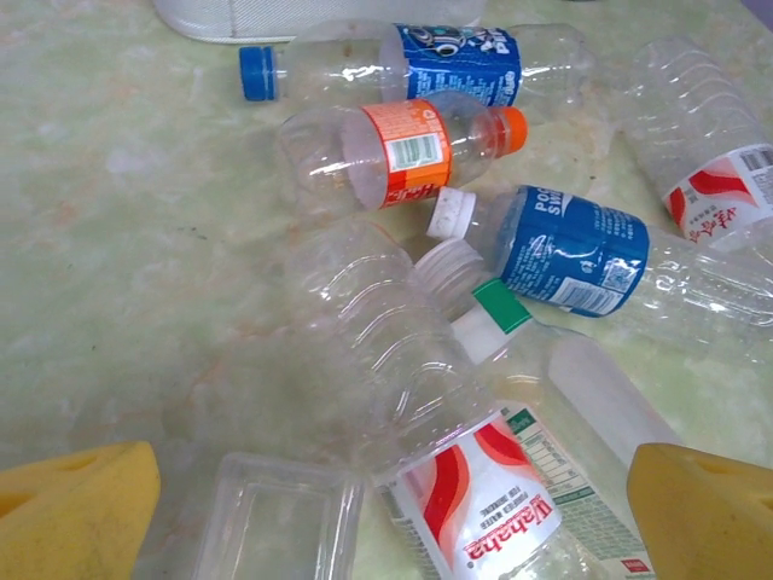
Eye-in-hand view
Answer false or true: the blue-capped bottle at (350,63) is to the left of the orange cap at (509,117).
Answer: true
Is it false that the orange cap at (509,117) sits right of the photo's centre?
Answer: no
